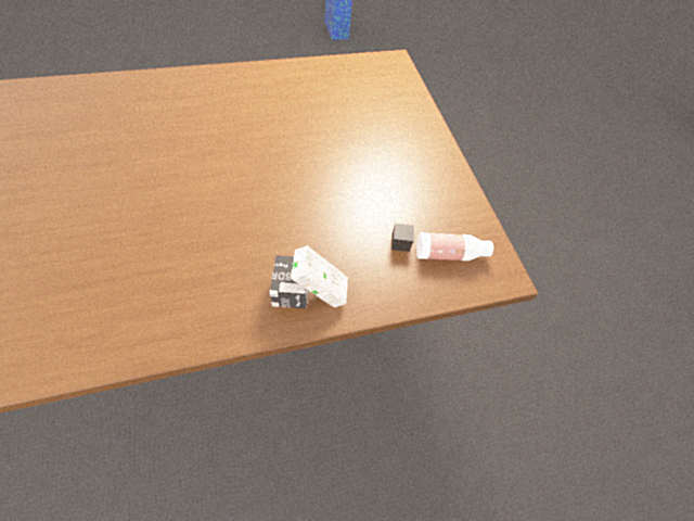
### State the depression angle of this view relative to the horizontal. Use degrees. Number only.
57

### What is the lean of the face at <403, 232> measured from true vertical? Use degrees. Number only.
90

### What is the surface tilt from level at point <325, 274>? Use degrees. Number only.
50

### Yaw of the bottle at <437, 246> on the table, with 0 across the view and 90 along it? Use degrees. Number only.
0

